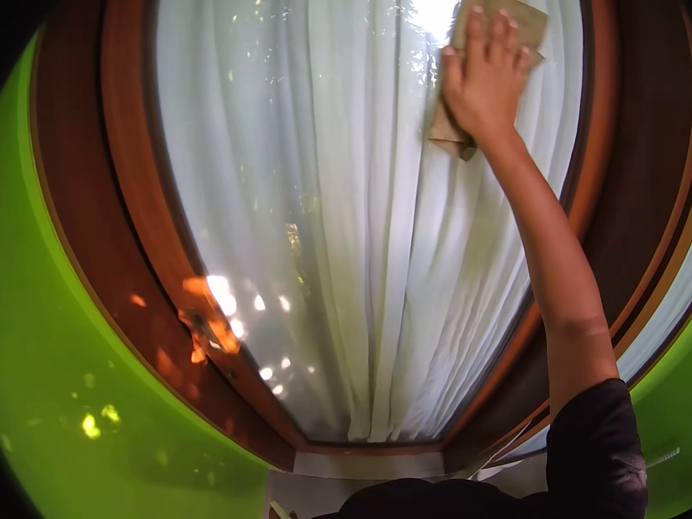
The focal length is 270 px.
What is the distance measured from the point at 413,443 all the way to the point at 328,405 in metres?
0.53

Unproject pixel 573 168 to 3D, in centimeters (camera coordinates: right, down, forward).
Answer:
(33.4, -14.2, 27.3)

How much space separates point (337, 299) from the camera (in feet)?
1.65

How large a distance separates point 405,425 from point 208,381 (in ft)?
2.64

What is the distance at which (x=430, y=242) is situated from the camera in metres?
0.41

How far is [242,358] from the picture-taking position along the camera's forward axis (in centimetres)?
59.9

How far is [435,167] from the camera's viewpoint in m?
0.33

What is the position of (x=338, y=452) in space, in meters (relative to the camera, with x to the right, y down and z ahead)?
(-0.067, 1.013, 1.142)

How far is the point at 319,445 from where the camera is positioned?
1134mm

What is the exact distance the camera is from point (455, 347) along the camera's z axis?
22.09 inches

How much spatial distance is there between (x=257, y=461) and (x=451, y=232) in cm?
138.8

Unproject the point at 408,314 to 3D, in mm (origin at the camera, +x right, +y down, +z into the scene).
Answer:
(120, 106, 501)

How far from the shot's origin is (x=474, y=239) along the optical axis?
0.39 metres

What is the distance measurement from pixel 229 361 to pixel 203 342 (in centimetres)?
8.1

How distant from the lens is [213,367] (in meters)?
0.62

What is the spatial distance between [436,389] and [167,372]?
0.76 meters

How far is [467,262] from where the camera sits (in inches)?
16.33
